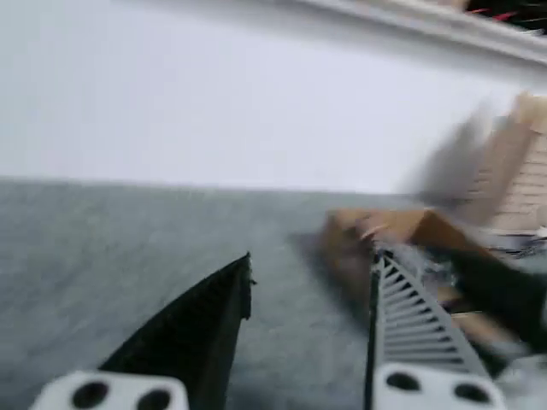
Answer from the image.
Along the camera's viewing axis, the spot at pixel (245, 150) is 0.496 m out.
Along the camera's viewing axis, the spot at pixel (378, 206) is 0.568 m out.
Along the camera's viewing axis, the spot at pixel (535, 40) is 0.580 m out.
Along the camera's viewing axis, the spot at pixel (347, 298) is 0.355 m out.
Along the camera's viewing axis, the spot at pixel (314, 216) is 0.491 m out.
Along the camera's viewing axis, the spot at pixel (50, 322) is 0.268 m out.
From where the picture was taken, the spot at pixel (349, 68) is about 0.492 m away.
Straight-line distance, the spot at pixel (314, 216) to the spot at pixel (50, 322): 0.311 m.
